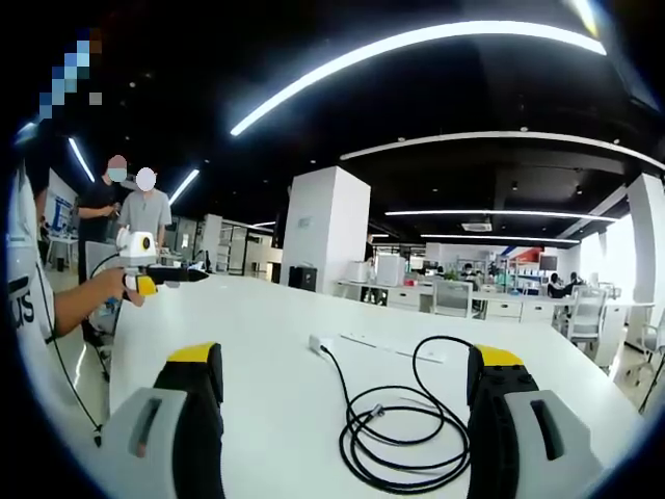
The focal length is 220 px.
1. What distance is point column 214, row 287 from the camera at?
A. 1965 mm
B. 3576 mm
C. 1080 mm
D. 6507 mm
C. 1080 mm
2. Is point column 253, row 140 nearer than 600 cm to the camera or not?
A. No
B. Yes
B. Yes
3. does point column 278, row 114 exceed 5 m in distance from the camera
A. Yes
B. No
B. No
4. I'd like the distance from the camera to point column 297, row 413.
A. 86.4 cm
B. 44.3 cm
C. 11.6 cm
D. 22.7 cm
D. 22.7 cm
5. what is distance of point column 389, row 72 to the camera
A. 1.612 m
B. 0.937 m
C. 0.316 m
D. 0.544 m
A. 1.612 m
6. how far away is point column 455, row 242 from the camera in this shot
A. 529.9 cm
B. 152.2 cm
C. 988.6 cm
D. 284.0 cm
A. 529.9 cm
